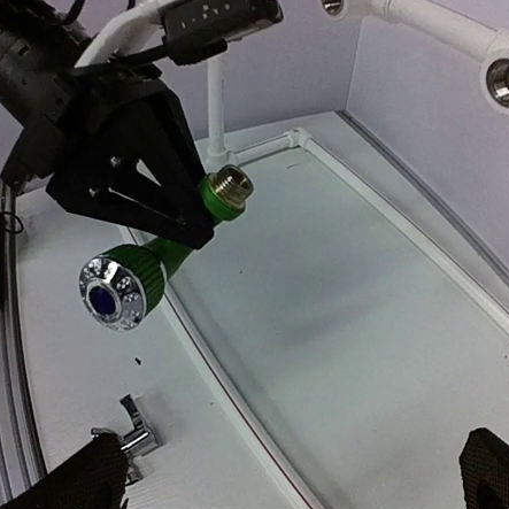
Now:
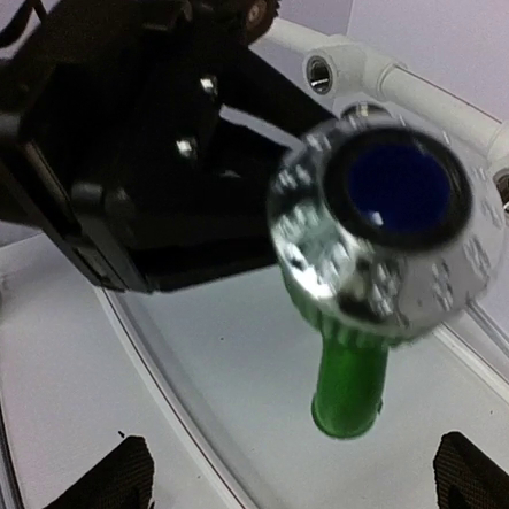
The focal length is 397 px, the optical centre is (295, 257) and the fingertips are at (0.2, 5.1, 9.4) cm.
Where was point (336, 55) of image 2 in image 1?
out of view
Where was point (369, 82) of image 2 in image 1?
[377, 2]
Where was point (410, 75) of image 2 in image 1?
out of view
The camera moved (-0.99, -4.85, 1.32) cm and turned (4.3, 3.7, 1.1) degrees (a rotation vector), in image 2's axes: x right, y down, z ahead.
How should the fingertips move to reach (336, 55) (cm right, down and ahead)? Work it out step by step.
Same point in image 1: out of view, so can't triangulate
Depth by eye ≈ 24.0 cm
Right of the camera ≈ 2.7 cm
Down from the camera ≈ -13.4 cm
Offset = (right, down, depth) − fingertips = (2.7, -13.4, 24.0) − (0.2, 5.1, 9.4) = (2.5, -18.5, 14.6) cm
Between the fingers? no
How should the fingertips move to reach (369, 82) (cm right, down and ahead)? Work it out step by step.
Same point in image 1: (377, 2)
Lens distortion: too large to triangulate
Depth by eye ≈ 24.8 cm
Right of the camera ≈ 5.0 cm
Down from the camera ≈ -11.9 cm
Offset = (right, down, depth) − fingertips = (5.0, -11.9, 24.8) − (0.2, 5.1, 9.4) = (4.8, -17.0, 15.4) cm
Between the fingers? no
